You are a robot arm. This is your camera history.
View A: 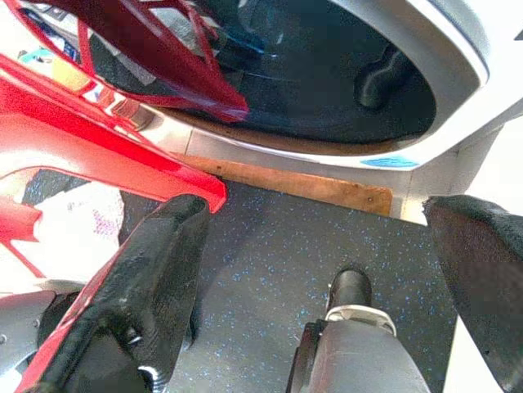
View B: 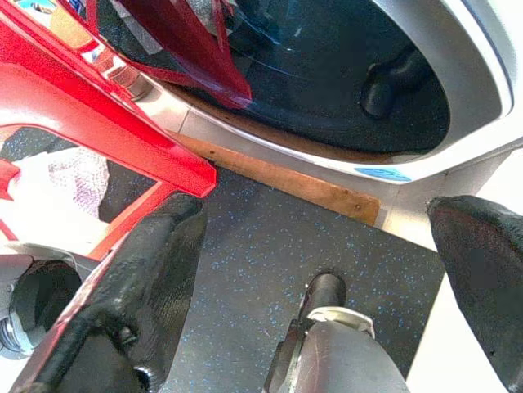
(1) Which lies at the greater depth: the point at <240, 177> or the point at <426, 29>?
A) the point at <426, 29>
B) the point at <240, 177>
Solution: B
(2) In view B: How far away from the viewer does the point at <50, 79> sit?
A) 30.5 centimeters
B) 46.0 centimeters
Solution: A
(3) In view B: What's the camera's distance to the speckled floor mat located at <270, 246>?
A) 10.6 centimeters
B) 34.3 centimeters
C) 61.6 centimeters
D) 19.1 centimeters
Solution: C
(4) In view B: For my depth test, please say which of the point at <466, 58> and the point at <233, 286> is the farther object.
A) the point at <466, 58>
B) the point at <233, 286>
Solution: B
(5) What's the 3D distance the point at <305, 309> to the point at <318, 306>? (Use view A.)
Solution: 2.6 centimeters.
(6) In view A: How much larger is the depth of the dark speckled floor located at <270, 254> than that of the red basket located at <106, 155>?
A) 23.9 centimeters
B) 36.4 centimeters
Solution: A
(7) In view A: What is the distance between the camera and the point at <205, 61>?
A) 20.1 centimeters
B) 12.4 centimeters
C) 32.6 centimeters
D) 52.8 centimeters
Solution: D
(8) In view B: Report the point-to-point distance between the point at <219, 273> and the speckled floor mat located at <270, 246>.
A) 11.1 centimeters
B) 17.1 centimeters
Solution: A
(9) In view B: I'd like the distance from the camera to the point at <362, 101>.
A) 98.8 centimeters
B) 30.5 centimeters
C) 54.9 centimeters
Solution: C
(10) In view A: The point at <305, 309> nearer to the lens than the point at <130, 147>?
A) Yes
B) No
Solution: B
